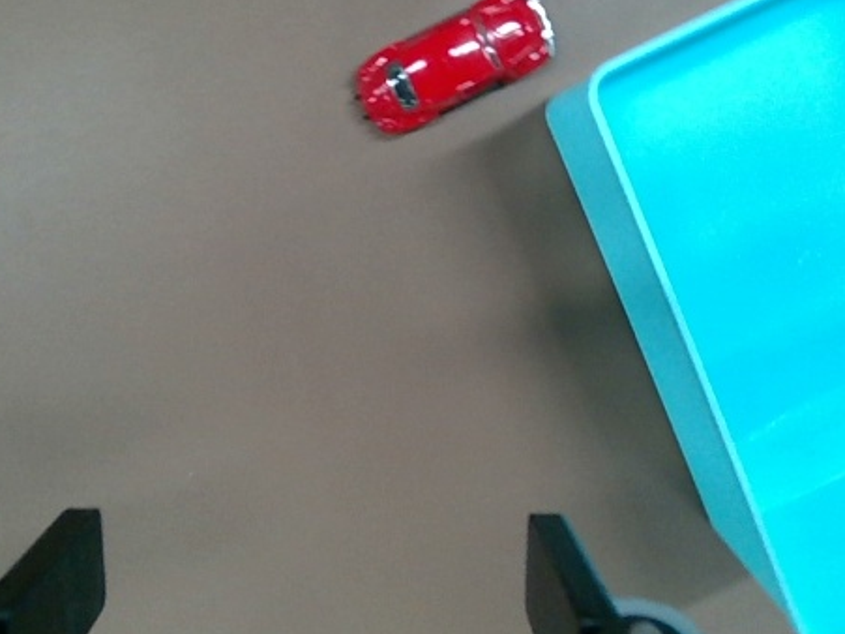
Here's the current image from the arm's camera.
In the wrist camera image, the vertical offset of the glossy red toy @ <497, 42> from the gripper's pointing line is 15.2 centimeters up.
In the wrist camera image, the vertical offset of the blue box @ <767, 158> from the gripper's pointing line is 9.2 centimeters up.
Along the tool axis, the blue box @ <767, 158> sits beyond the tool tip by 27.4 centimeters.
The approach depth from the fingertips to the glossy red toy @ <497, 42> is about 24.1 centimeters.
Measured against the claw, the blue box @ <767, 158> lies right.
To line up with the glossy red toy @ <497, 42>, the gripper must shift right.
